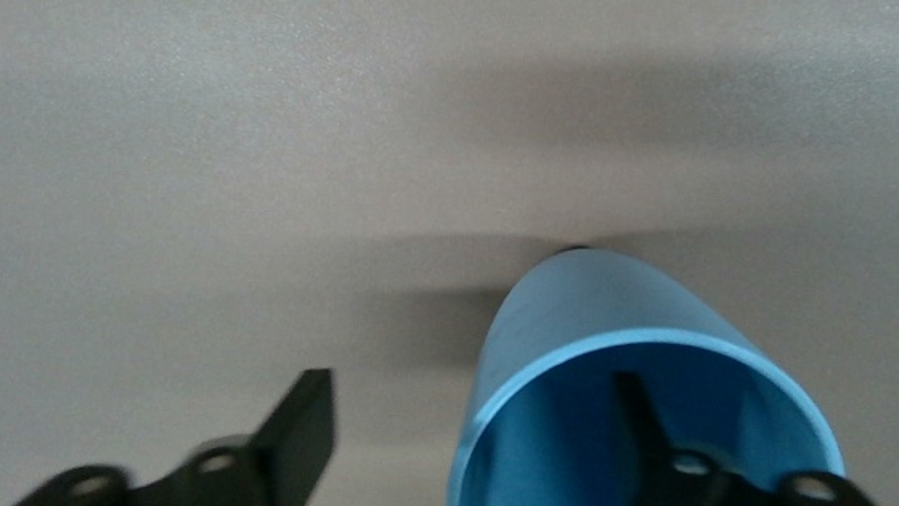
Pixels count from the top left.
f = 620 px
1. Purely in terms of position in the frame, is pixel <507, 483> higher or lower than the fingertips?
Pixel <507, 483> is lower in the frame.
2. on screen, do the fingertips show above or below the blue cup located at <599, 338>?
The fingertips appear below the blue cup located at <599, 338> in the photo.
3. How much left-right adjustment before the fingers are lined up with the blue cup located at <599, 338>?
I'd say 1 in to the right.
